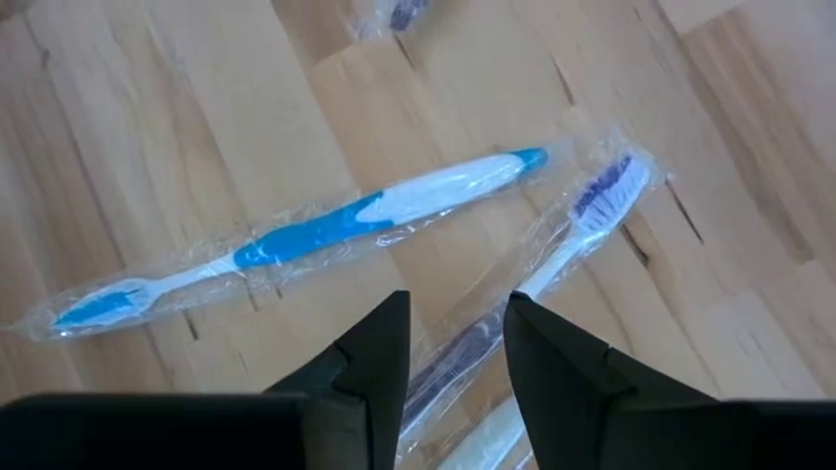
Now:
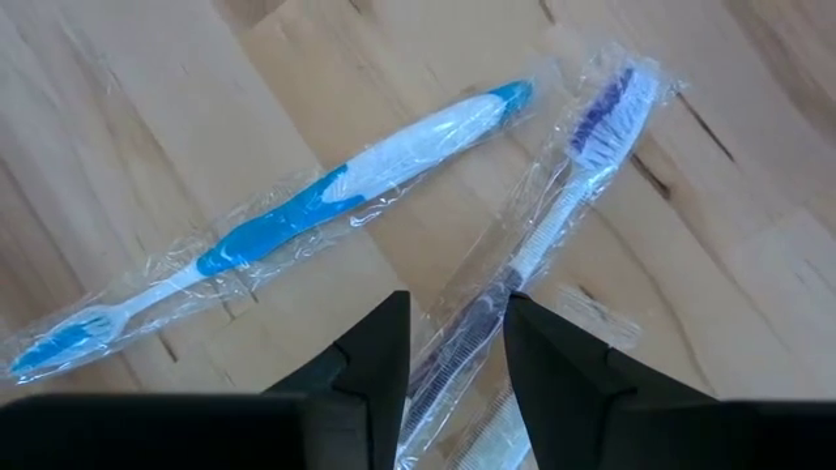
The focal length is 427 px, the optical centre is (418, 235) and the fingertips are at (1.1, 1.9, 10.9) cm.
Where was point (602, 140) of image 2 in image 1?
[599, 209]
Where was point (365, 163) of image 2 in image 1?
[399, 194]
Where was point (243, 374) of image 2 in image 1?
[257, 360]
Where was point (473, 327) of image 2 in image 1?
[469, 348]
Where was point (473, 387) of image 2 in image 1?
[460, 401]
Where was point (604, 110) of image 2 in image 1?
[604, 185]
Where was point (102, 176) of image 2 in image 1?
[161, 165]
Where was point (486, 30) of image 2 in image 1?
[517, 101]
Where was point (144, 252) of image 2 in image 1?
[186, 239]
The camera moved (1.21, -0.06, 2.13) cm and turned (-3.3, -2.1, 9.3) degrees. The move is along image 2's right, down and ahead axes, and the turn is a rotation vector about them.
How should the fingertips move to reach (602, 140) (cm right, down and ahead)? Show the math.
Match in image 1: (599, 209)
Lens distortion: small
With the camera's turn undone = (599, 209) rotated by (3.3, 2.1, -9.3) degrees = (610, 153)
Shift in y = 153 - 140 = 13 px
Pixels from centre = 153 - 235 = -82 px
Depth = (focal length * move down - pixels from centre * move ahead) / shift = (427 * (-0.06) - (-82) * 2.13) / 13 = (-25.62 - (-174.66)) / 13 = 149.04 / 13 = 11.5 cm
Right of the camera = (x - centre x) * depth / focal length = (602 - 418) * 11.5 / 427 = 5.0 cm
Down from the camera = (y - centre y) * depth / focal length = (140 - 235) * 11.5 / 427 = -2.6 cm
From the fingertips = (right, down, depth) - fingertips = (5.0, -2.6, 11.5) - (1.1, 1.9, 10.9) = (3.9, -4.5, 0.6) cm
Would closing now pinch that exact spot? no
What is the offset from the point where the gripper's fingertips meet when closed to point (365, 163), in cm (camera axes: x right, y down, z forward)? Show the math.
Match in image 1: (399, 194)
Lens distortion: small
With the camera's turn undone = (399, 194) rotated by (3.3, 2.1, -9.3) degrees = (406, 172)
Shift in x = 406 - 365 = 41 px
Pixels from centre = 406 - 418 = -12 px
Depth = (focal length * move right - pixels from centre * move ahead) / shift = (427 * 1.21 - (-12) * 2.13) / 41 = (516.67 - (-25.56)) / 41 = 542.23 / 41 = 13.2 cm
Right of the camera = (x - centre x) * depth / focal length = (365 - 418) * 13.2 / 427 = -1.6 cm
Down from the camera = (y - centre y) * depth / focal length = (163 - 235) * 13.2 / 427 = -2.2 cm
From the fingertips = (right, down, depth) - fingertips = (-1.6, -2.2, 13.2) - (1.1, 1.9, 10.9) = (-2.7, -4.1, 2.3) cm
Would closing now pinch that exact spot? no
